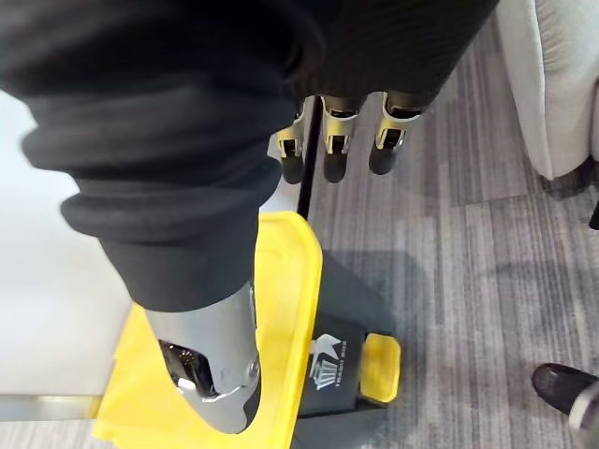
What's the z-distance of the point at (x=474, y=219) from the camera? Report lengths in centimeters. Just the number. 59.5
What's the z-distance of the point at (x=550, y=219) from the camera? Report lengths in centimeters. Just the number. 52.1
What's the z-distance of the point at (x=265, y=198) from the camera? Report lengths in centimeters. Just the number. 6.6
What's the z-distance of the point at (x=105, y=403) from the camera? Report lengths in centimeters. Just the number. 35.7
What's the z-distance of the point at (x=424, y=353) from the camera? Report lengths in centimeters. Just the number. 54.9
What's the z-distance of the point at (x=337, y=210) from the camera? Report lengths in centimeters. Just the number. 83.0
